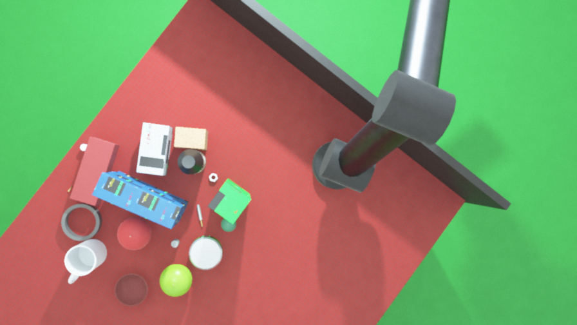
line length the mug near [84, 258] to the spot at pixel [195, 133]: 0.4 m
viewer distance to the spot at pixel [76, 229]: 1.2 m
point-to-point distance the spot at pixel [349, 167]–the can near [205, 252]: 0.4 m
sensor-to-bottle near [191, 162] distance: 1.1 m
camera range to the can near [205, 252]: 1.2 m
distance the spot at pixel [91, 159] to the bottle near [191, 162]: 0.3 m
